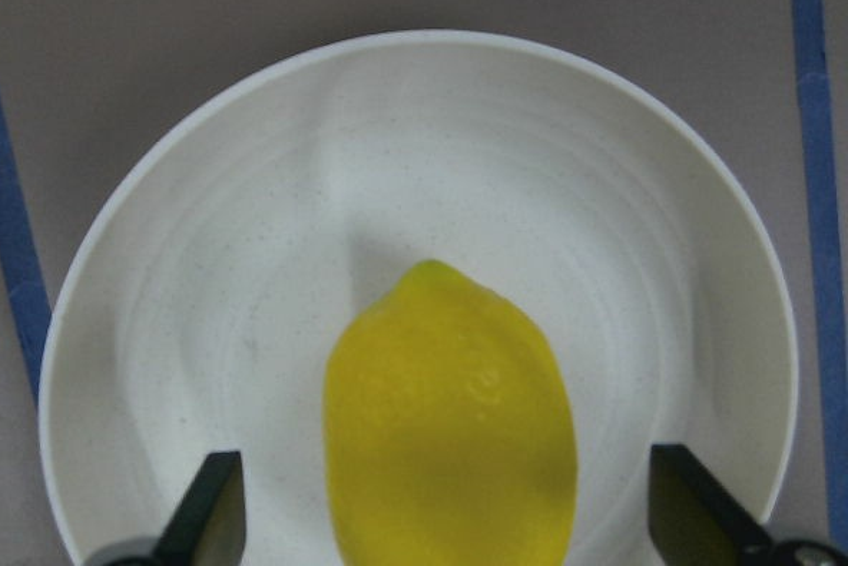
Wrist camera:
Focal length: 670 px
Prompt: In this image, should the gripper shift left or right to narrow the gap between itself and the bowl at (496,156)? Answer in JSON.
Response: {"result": "right"}

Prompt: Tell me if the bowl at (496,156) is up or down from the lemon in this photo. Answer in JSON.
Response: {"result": "up"}

